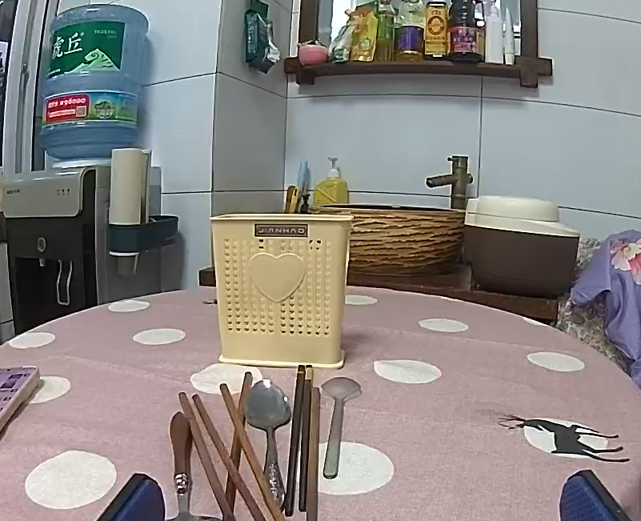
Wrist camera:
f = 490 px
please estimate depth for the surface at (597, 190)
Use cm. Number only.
122.0
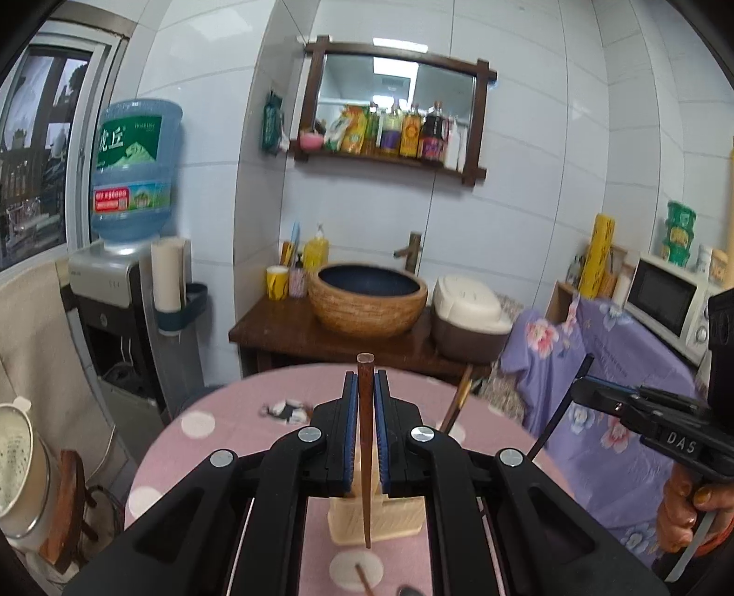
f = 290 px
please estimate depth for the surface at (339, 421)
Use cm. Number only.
8.3
